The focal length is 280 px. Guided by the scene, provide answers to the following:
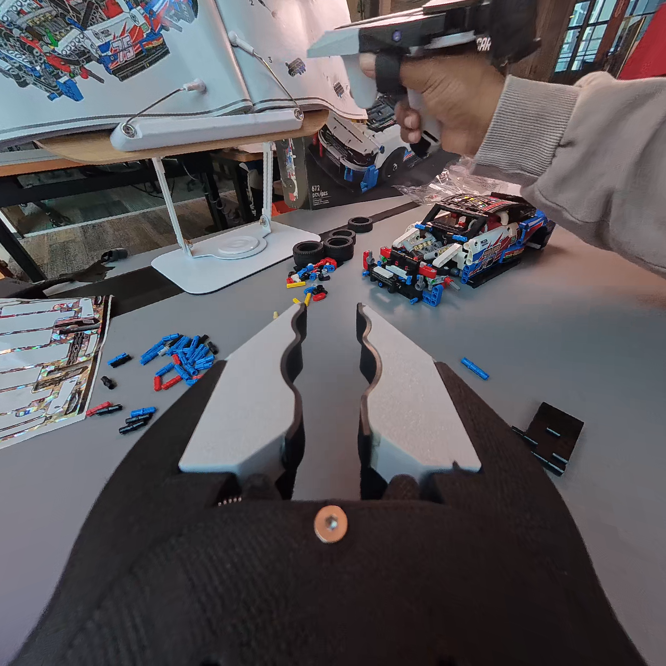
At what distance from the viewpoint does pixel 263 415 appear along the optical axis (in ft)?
0.25

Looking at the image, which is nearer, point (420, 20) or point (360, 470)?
point (360, 470)

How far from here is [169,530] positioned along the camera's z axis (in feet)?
0.17

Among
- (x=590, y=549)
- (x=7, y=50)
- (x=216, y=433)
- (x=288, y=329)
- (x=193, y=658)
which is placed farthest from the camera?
(x=7, y=50)

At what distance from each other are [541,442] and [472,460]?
15.2 centimetres

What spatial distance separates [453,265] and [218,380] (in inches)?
13.06

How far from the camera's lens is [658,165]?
0.21 meters

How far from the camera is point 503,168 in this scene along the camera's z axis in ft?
0.85

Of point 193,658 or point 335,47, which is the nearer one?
point 193,658

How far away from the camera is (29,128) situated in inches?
8.91

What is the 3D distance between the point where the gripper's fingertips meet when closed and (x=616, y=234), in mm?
268

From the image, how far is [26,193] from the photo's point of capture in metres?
1.12

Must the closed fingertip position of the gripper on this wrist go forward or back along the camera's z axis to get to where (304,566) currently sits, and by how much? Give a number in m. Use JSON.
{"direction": "back", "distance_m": 0.108}

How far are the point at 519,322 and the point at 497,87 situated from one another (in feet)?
0.68

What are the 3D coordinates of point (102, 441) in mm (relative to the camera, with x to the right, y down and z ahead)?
(-164, 77, 198)

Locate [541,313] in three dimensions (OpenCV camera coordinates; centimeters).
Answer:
(21.1, -2.0, 28.3)

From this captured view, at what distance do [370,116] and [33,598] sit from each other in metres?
0.68

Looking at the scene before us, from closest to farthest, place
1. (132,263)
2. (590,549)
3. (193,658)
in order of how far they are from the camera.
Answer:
(193,658) < (590,549) < (132,263)

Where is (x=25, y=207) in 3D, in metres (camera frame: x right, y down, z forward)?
(-3.192, -1.303, 2.904)

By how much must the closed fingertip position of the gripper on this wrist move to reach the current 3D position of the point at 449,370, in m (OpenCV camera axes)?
(0.038, 0.027, -0.061)

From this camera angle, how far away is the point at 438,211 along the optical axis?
1.175 ft

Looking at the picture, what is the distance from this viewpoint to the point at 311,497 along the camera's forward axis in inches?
6.44

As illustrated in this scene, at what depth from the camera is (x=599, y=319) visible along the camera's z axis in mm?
271

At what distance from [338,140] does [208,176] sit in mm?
1553

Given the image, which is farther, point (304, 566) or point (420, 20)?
point (420, 20)

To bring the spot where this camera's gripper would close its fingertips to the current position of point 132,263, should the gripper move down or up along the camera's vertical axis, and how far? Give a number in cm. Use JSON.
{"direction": "up", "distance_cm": 9.2}

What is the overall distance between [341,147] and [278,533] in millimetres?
616
